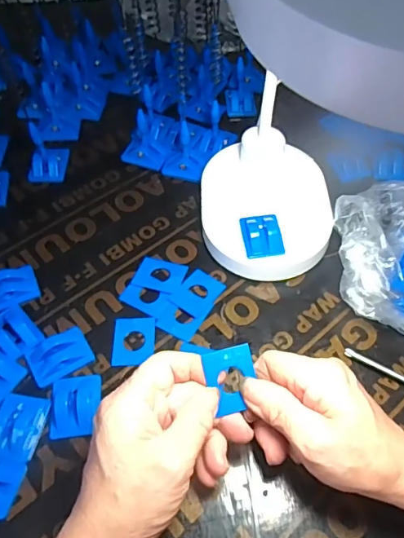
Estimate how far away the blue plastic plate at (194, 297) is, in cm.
40.8
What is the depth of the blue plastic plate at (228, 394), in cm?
31.1
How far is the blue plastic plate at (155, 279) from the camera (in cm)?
41.6
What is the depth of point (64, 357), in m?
0.361
